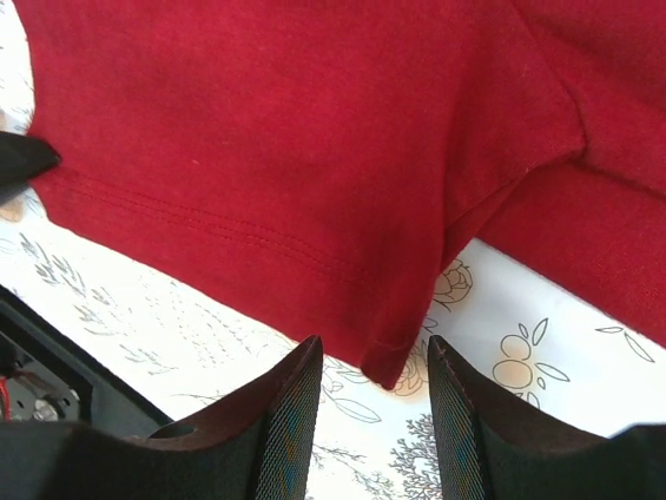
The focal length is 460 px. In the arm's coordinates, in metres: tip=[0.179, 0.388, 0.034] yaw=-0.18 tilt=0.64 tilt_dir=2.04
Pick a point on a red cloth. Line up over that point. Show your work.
Red cloth: pixel (299, 159)
Going straight down, the gripper lands at: (379, 341)
Error right in the image ≈ -0.029 m
Error up in the image ≈ 0.057 m
Image right, in the arm's axes = (cos(yaw), sin(yaw)) = (cos(-0.18), sin(-0.18)) = (0.984, -0.179)
Image up, in the arm's axes = (-sin(yaw), cos(yaw)) = (0.179, 0.984)
Move = error right × image right + error up × image up = -0.029 × (0.984, -0.179) + 0.057 × (0.179, 0.984) = (-0.018, 0.061) m
New position = tip + move = (0.179, 0.388) + (-0.018, 0.061) = (0.161, 0.449) m
Length of the move = √((-0.018)² + 0.061²) = 0.064 m
Lined up to begin with (within 0.02 m)? 0.064 ≥ 0.02, so no
